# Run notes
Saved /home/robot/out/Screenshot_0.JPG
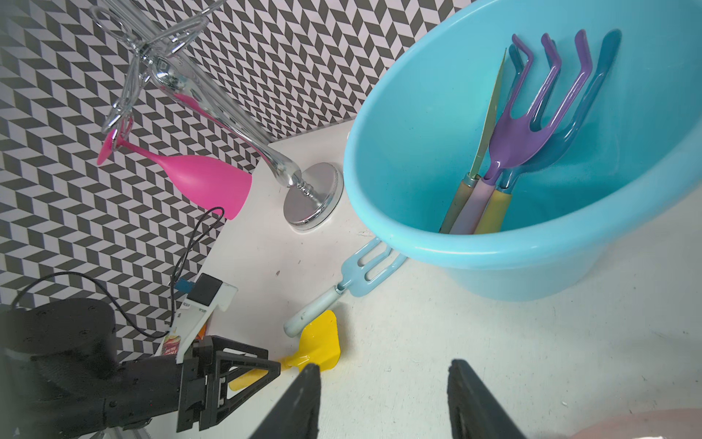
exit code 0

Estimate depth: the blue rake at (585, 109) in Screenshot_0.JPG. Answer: 184 mm
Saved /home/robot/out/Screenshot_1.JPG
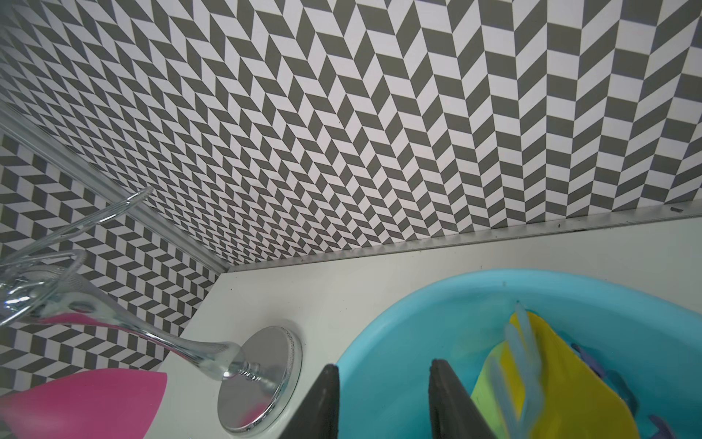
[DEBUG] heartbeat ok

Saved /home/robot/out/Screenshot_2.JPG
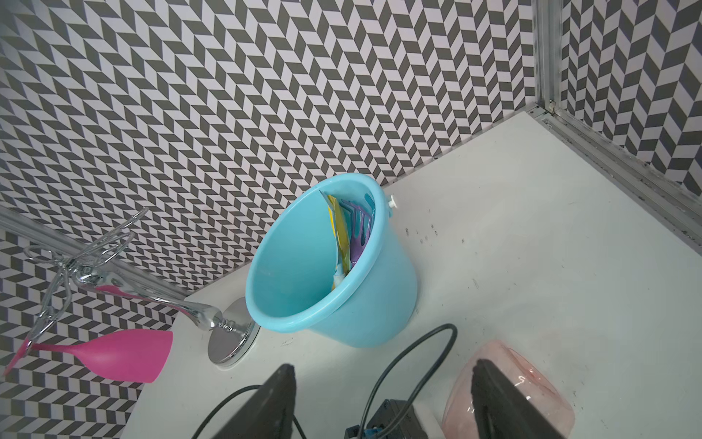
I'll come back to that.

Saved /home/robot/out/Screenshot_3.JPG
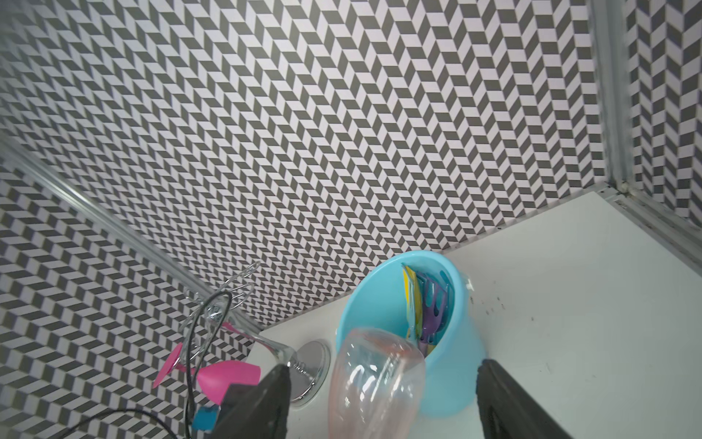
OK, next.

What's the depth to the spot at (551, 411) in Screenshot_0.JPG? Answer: 206 mm
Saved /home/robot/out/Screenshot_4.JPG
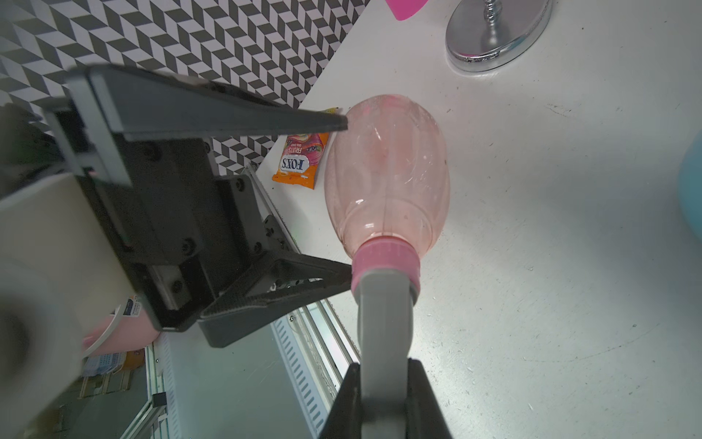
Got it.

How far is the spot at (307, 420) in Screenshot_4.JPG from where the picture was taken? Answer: 367 mm
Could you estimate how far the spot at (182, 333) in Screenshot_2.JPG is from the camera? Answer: 663 mm
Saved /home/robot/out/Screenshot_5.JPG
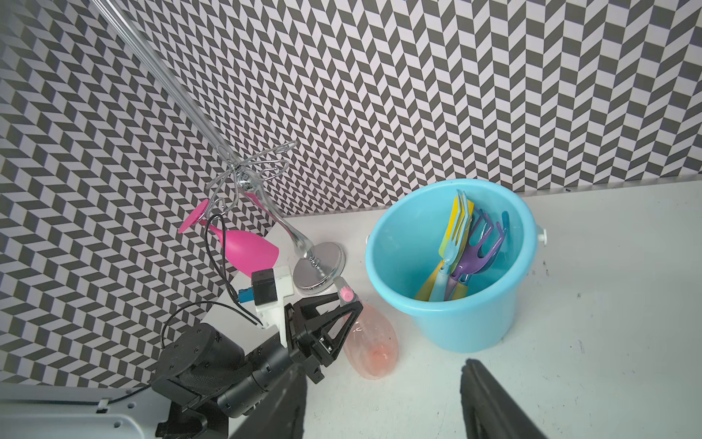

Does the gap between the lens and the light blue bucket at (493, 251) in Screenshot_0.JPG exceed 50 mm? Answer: yes
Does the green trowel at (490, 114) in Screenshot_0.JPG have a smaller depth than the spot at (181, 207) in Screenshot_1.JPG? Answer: yes
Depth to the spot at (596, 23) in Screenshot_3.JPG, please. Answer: 390 mm
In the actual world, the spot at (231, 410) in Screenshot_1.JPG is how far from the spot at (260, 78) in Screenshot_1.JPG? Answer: 428 mm
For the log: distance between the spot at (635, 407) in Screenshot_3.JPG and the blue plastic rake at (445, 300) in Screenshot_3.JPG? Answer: 238 mm
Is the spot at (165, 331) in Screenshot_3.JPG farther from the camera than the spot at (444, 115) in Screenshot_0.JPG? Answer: yes
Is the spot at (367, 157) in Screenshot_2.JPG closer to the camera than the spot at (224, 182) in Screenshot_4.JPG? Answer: no
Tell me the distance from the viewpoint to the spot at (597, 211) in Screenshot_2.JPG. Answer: 341 mm
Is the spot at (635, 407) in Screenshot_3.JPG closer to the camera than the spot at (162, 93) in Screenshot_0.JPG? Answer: yes
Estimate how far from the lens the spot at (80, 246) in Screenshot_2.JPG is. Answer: 671 mm
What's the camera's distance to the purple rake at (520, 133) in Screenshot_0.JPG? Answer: 216 mm
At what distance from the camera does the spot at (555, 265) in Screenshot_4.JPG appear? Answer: 267 mm
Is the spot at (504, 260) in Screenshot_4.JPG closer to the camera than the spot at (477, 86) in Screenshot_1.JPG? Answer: no
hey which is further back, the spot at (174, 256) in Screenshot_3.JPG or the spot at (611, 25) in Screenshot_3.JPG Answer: the spot at (174, 256) in Screenshot_3.JPG
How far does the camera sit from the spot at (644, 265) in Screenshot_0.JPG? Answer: 218 mm
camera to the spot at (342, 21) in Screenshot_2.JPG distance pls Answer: 414 mm
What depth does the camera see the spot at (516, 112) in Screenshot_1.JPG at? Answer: 263 mm
